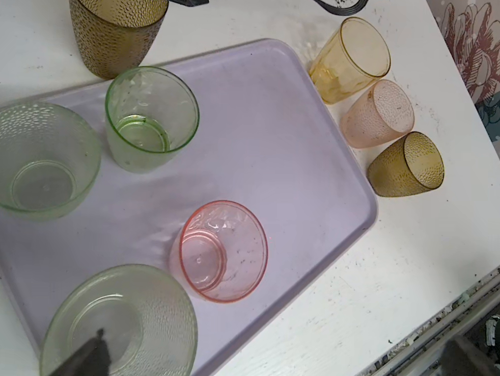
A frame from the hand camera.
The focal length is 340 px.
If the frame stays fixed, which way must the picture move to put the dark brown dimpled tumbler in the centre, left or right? right
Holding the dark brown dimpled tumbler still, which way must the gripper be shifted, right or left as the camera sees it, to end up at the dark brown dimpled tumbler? left
